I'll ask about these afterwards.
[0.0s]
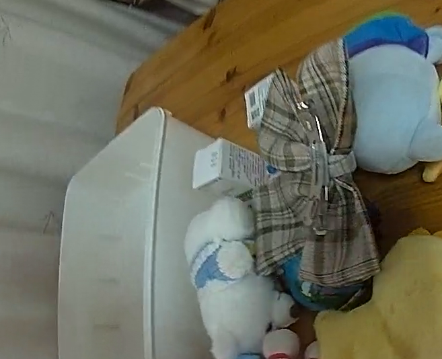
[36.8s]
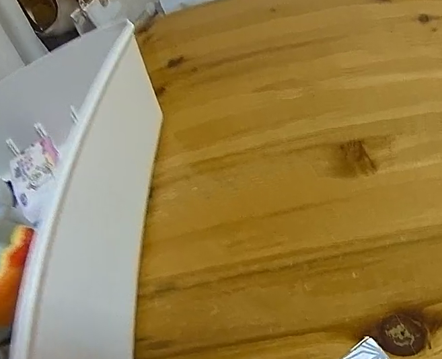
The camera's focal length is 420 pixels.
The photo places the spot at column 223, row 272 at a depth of two hundred fifteen millimetres.
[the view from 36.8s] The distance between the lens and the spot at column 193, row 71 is three hundred seventy millimetres.
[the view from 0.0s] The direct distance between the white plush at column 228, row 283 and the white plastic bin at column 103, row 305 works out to two hundred ninety-two millimetres.
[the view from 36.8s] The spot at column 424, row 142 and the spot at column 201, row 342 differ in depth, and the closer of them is the spot at column 201, row 342.
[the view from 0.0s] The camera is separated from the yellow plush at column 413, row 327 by one hundred eighty-three millimetres.
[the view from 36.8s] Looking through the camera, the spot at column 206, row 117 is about three hundred thirteen millimetres away.
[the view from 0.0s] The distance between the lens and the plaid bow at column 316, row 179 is two hundred thirty-seven millimetres.
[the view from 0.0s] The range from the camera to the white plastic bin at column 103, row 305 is five hundred two millimetres.
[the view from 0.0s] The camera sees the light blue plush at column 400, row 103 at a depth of two hundred twenty-six millimetres.
